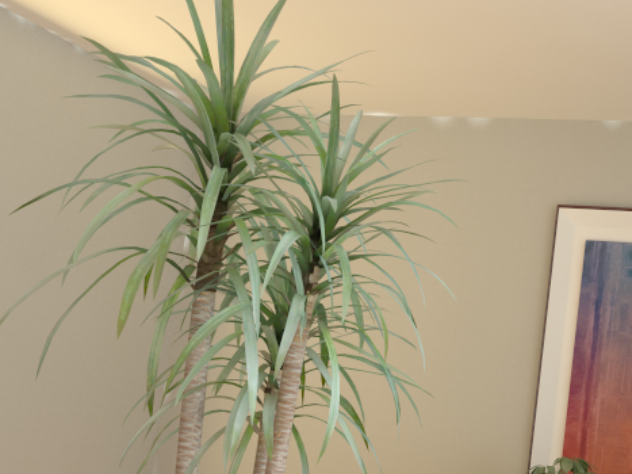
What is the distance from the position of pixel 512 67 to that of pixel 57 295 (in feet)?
9.37

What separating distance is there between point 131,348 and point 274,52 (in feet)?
7.20

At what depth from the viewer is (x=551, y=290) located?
22.3 feet

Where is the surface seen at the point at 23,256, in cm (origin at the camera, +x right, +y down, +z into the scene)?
(-158, 11, 664)

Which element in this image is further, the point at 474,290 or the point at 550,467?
the point at 474,290

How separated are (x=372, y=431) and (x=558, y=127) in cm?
214

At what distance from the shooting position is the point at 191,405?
7.68 ft

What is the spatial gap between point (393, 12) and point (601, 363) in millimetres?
2385

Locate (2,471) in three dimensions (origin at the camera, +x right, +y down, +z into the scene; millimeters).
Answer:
(-1694, 1277, 6561)

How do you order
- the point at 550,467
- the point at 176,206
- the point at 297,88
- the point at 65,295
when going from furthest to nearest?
1. the point at 176,206
2. the point at 65,295
3. the point at 550,467
4. the point at 297,88

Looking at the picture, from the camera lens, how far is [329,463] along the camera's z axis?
23.9 feet

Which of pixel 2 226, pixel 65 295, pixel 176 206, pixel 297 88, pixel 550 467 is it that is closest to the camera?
pixel 297 88

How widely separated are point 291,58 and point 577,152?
5.78ft

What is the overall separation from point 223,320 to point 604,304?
4891mm

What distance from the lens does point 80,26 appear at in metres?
6.57

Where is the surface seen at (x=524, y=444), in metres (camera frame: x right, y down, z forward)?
(1.20, 1.20, 6.77)

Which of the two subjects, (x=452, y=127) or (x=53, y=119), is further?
(x=452, y=127)

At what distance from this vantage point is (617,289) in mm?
6660

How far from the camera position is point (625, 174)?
6.80m

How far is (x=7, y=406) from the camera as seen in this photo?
21.6 ft

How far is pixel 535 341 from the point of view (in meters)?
6.86

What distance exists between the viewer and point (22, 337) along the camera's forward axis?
6659 millimetres
